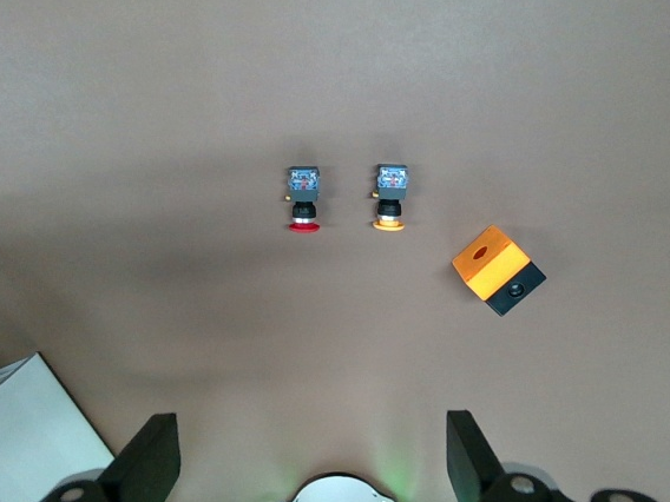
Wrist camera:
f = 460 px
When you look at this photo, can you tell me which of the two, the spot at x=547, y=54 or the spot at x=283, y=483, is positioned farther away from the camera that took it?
spot at x=283, y=483
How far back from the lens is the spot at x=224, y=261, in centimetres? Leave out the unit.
60
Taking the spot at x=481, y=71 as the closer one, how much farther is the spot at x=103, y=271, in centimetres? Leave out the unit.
9
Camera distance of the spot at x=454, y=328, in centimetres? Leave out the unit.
63
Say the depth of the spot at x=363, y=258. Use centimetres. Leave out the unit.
60
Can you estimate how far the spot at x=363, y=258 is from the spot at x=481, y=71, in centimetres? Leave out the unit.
26
